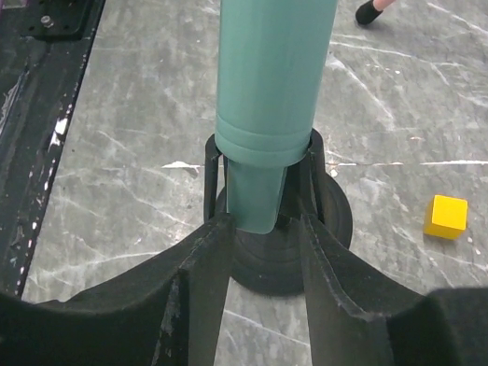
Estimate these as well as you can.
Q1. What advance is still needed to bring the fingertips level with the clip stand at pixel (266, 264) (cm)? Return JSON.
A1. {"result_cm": 6.3}

